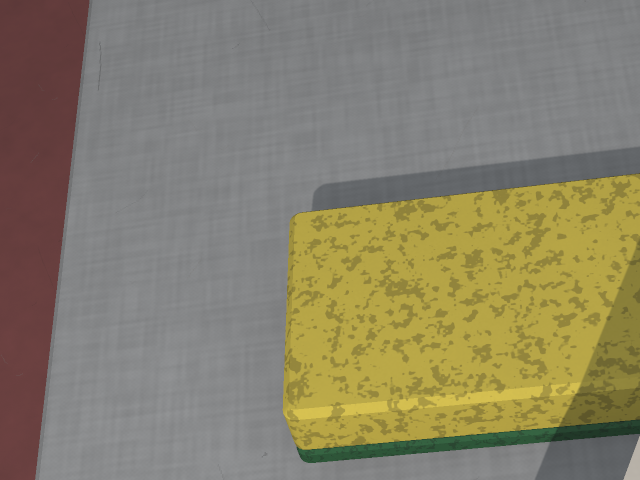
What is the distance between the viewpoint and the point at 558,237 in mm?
426

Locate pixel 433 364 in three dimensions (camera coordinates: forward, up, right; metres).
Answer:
(0.407, -0.033, 0.030)

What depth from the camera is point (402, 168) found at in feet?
1.60

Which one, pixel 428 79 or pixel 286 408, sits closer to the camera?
pixel 286 408

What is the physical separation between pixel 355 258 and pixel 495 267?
0.131 feet

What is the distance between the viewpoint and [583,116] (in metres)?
0.49

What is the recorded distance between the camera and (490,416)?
403 millimetres

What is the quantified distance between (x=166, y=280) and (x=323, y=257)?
0.06m

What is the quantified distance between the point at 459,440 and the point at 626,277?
6.2 centimetres

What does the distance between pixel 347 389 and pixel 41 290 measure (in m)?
1.15

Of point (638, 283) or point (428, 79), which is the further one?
point (428, 79)

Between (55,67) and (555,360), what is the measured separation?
1394mm

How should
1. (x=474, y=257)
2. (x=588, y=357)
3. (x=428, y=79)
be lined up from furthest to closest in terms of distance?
(x=428, y=79)
(x=474, y=257)
(x=588, y=357)

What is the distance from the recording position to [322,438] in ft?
1.35

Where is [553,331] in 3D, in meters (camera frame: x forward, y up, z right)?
(0.406, -0.024, 0.062)

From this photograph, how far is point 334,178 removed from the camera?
1.607 feet

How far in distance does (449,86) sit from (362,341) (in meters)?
0.12

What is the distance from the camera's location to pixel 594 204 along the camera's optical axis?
0.43 metres

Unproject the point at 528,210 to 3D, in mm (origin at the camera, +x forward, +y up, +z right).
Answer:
(434, 8, 59)

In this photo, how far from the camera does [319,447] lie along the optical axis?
1.366 feet

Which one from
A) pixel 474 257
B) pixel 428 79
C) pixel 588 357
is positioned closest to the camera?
pixel 588 357

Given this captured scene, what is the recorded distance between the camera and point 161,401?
0.45 metres
